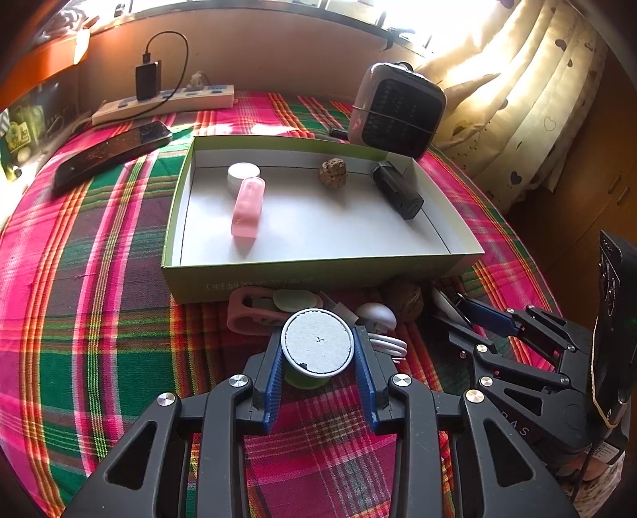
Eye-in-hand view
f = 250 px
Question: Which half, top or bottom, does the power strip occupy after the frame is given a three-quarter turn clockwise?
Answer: bottom

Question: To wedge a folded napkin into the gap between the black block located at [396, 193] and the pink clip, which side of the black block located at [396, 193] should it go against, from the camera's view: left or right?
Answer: left

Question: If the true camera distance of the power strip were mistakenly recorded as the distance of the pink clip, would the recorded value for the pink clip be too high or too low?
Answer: too high

